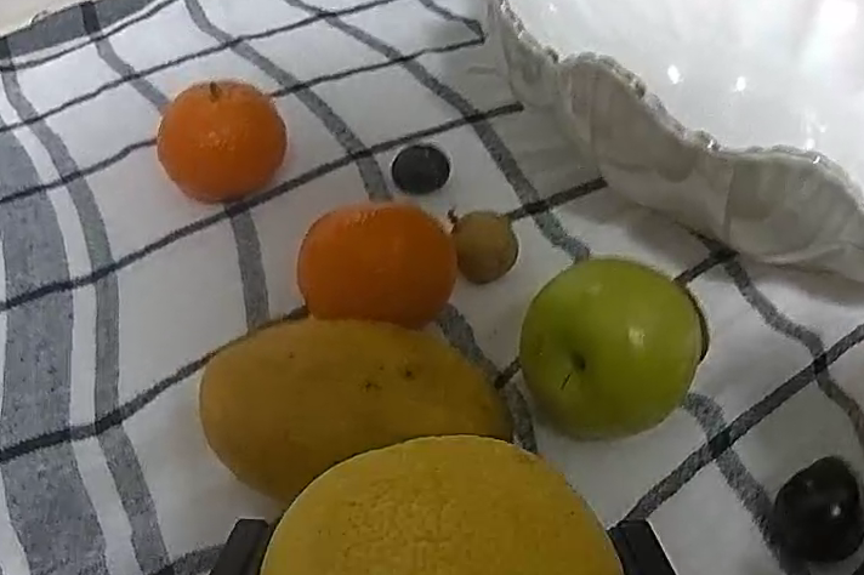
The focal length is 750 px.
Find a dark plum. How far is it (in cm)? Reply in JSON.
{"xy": [820, 511], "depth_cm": 17.5}
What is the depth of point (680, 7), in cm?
36.2
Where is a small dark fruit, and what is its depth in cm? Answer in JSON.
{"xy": [420, 168], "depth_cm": 26.9}
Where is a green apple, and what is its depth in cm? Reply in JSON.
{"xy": [610, 347], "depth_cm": 18.0}
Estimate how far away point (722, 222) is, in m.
0.222
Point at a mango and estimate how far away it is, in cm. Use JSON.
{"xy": [347, 402], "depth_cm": 17.1}
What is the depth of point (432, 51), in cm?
34.5
